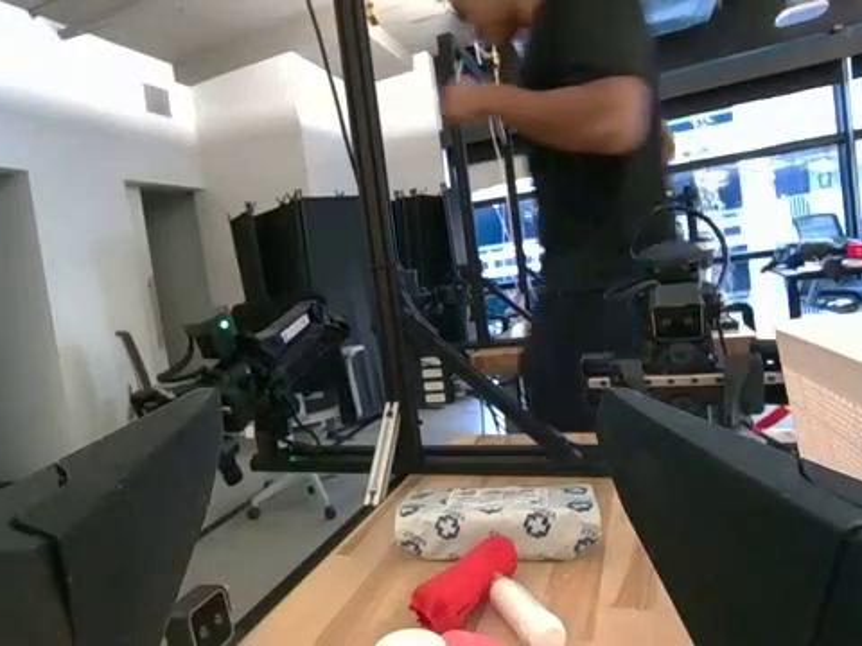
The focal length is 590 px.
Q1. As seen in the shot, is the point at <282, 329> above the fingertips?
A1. Yes.

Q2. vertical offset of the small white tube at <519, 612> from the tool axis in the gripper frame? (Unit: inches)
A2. In the gripper frame, the vertical correction needed to align with the small white tube at <519, 612> is 12.4 inches down.

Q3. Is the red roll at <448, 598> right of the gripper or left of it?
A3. With respect to the fingers, the red roll at <448, 598> is located on the right.

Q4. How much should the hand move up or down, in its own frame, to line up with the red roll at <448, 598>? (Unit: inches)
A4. The gripper's vertical error to the red roll at <448, 598>, expressed in its own frame, is 12.6 inches down.

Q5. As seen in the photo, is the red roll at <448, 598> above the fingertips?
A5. No.

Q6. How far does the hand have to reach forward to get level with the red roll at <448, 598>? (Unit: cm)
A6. The forward distance from the fingertips along the gripper's axis to the red roll at <448, 598> is 26.9 centimetres.

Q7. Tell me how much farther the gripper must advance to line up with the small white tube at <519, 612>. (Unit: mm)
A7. Projected onto the approach axis, the distance from the fingertips to the small white tube at <519, 612> comes to 250 millimetres.

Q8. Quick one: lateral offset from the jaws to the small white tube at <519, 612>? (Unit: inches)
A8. The left/right gap between the gripper fingers and the small white tube at <519, 612> measures 4.1 inches to the right.

